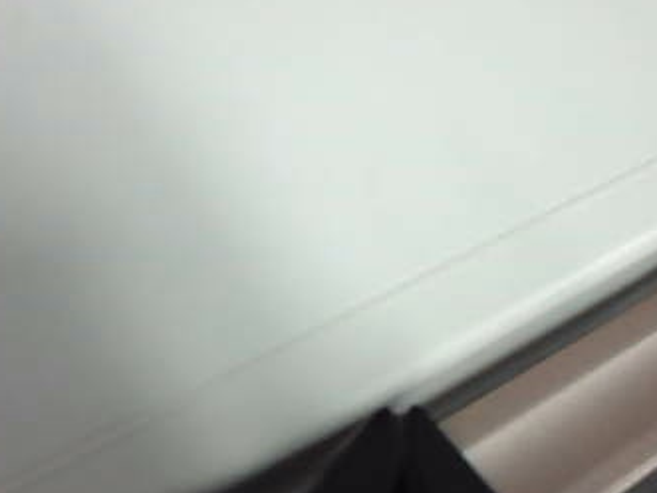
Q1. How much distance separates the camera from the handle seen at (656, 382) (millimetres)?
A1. 138 millimetres.

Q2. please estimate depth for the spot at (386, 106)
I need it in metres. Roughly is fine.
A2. 0.14 metres.

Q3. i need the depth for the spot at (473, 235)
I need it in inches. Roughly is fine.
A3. 5 inches.

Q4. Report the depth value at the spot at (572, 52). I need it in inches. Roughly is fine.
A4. 6 inches.

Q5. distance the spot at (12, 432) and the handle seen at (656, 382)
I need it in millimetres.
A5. 92 millimetres.

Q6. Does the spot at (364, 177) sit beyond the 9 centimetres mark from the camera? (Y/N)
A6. Y.

